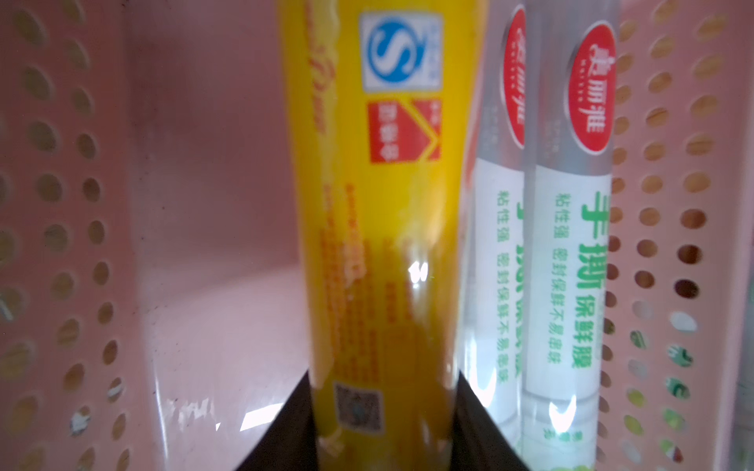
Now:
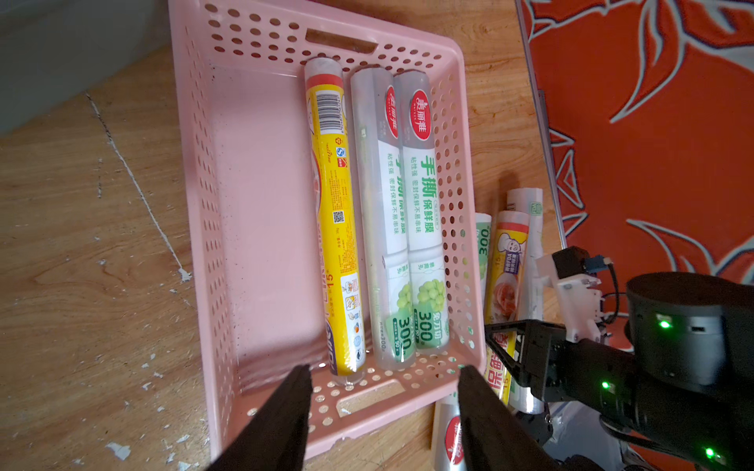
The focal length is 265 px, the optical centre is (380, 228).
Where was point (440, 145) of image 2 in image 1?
[629, 164]
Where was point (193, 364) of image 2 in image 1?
out of view
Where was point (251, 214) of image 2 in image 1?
[199, 304]
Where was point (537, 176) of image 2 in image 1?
out of view
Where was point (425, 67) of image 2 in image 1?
out of view
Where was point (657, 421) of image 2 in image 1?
moved
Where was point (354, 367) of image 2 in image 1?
out of view
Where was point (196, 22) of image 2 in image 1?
out of view
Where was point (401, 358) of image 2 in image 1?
out of view
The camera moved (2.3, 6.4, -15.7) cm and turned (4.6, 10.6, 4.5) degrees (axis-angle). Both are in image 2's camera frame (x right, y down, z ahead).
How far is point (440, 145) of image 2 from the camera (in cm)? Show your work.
Match in image 1: (629, 164)
Lens distortion: small
Without the rotation = (629, 164) rotated by (-4.6, -10.6, -4.5) degrees = (543, 178)
Shift in x = 543 - 440 = 103 px
Pixels from centre = 543 - 380 = 163 px
Depth = (focal length * move right - pixels from centre * move ahead) / shift = (265 * 2.3 - 163 * (-15.7)) / 103 = (609.5 - (-2559.1)) / 103 = 3168.6 / 103 = 30.8 cm
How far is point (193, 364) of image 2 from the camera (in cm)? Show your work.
Match in image 1: out of view, so can't triangulate
Depth ≈ 24.4 cm
